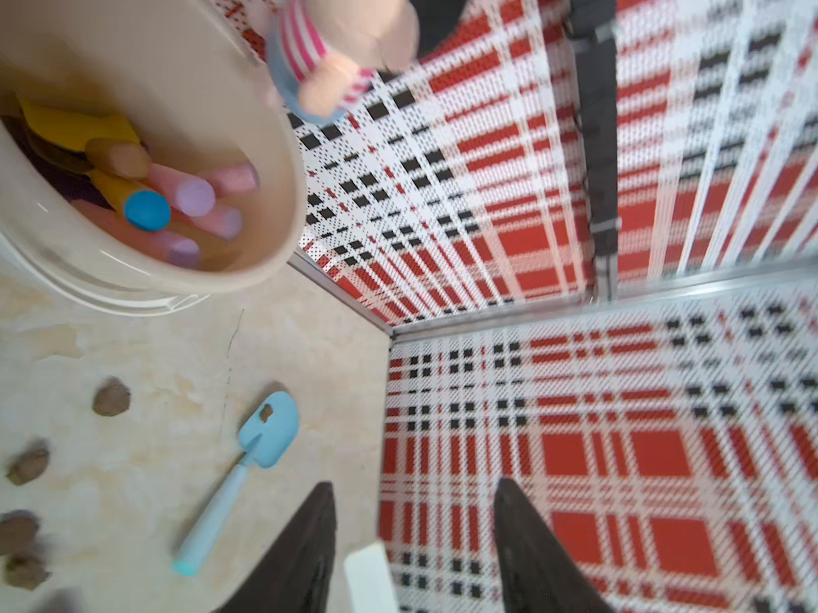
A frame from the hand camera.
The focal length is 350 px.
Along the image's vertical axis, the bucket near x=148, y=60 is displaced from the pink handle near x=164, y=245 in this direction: up.
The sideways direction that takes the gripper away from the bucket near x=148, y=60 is right.
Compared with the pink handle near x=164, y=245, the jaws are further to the right in the image.
